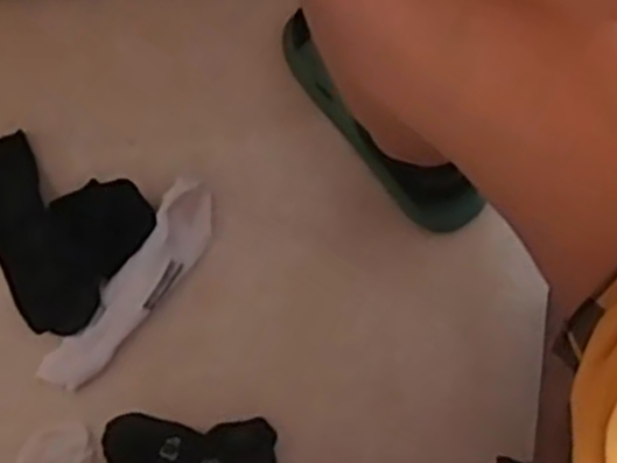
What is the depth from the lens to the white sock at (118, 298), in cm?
75.3
